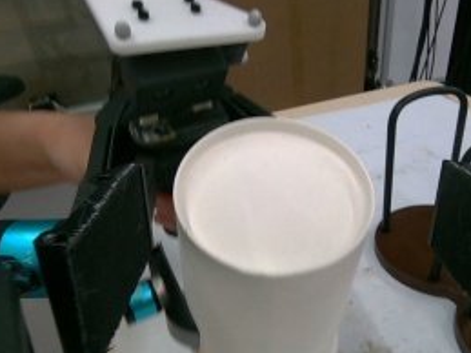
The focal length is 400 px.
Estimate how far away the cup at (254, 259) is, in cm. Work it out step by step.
Actual size ≈ 5.7 cm
Opposite edges: (180, 239), (350, 285)
Size in the image = √((350 - 180)² + (285 - 239)²) = 176 px
Distance from the camera = focal length × actual size / size in the image = 400 × 5.7 / 176 = 13.0 cm
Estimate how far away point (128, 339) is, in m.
0.300
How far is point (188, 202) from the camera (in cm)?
12.2
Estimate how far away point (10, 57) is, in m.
2.077
